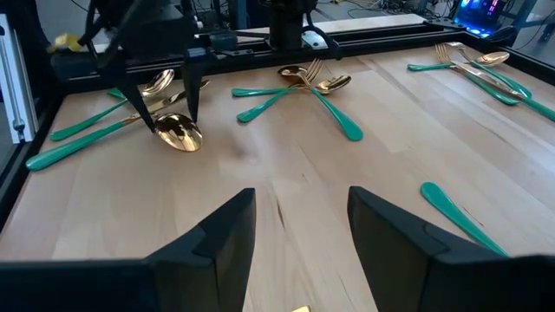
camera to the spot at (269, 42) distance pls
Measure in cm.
48.0 centimeters
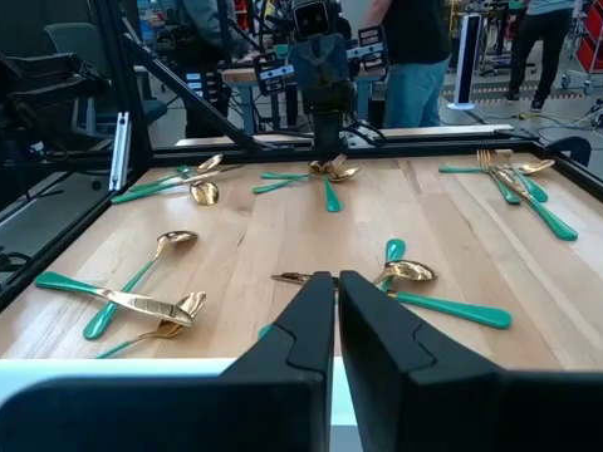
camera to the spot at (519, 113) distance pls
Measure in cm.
334.1 centimeters
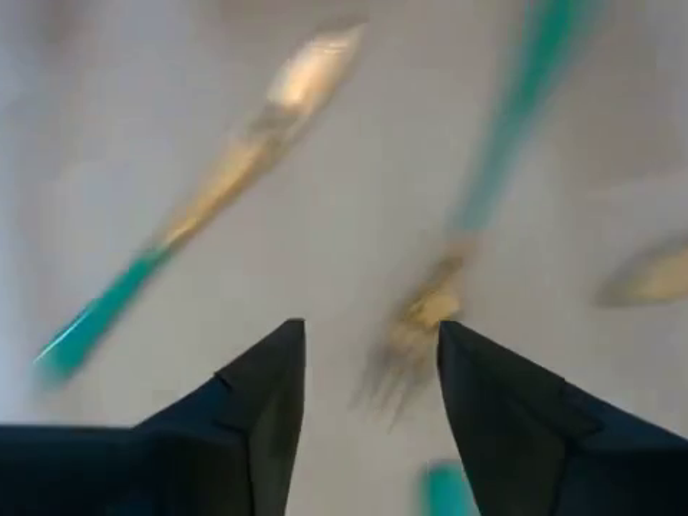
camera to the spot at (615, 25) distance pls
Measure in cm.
17.5 centimeters
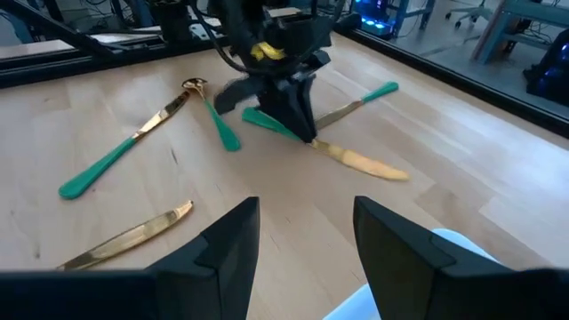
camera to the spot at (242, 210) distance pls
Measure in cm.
8.9 centimeters
